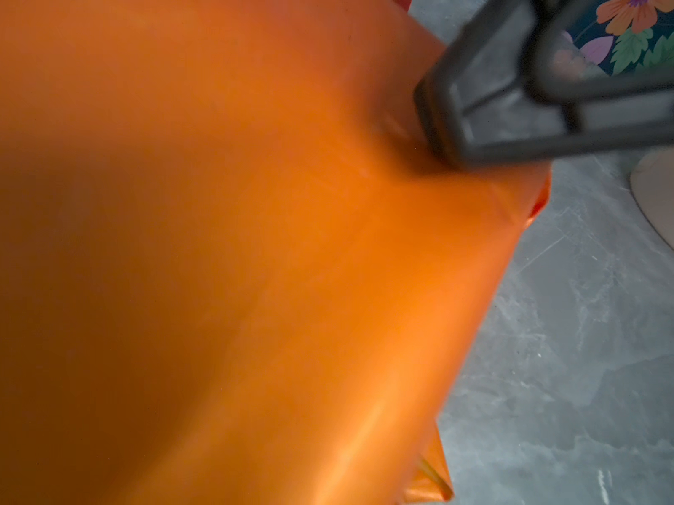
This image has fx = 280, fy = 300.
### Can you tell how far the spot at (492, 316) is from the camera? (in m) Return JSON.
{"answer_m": 0.158}

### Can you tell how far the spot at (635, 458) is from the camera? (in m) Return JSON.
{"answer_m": 0.148}

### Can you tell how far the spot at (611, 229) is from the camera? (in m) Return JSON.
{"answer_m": 0.244}

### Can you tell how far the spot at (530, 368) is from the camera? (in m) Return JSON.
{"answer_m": 0.150}

